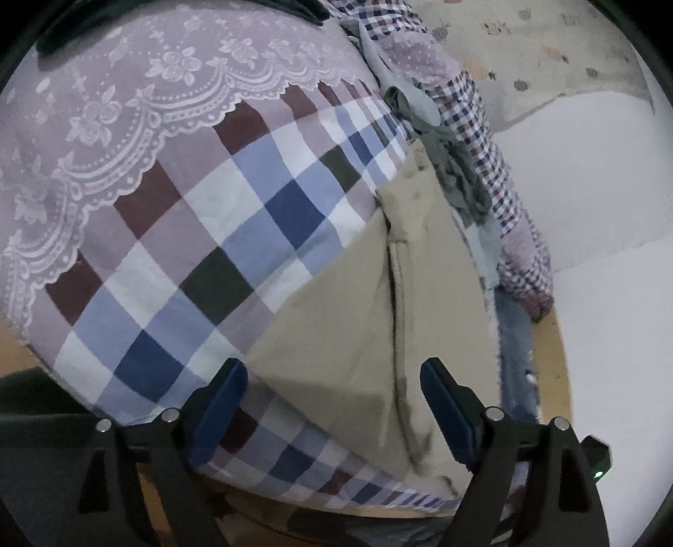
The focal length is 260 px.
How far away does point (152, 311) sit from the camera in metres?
0.081

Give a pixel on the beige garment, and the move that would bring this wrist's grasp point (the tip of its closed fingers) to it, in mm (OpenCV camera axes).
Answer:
(379, 316), offset (27, -21, 15)

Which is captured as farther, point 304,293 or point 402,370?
point 402,370

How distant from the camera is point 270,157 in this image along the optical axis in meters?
0.102

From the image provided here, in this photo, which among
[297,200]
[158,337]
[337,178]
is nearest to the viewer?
[158,337]

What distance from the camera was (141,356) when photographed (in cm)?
7.9

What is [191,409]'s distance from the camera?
71 mm

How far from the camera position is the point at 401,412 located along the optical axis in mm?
160

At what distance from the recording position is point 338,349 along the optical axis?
0.128 meters

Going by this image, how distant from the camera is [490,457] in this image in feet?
0.167

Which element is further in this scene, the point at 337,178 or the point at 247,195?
the point at 337,178

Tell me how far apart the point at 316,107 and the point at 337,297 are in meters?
0.117

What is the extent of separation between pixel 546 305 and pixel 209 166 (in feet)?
5.010

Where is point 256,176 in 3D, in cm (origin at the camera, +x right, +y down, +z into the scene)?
(-3.1, -4.9, 9.8)

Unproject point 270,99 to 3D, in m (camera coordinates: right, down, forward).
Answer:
(-0.031, -0.098, 0.102)

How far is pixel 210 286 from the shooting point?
9.5cm

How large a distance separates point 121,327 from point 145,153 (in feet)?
0.217

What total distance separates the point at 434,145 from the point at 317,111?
33.5 cm
